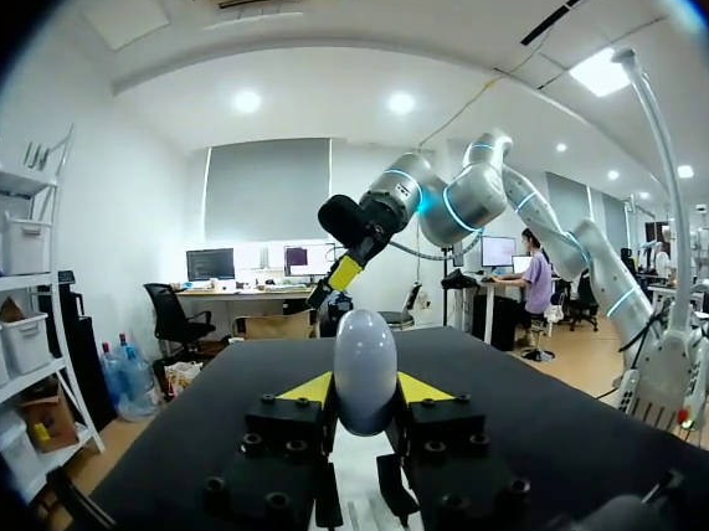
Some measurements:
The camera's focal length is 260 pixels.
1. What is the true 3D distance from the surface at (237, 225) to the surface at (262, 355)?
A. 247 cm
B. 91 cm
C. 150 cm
A. 247 cm
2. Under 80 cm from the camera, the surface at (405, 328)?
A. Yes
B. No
B. No
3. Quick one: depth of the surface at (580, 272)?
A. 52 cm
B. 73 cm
A. 52 cm
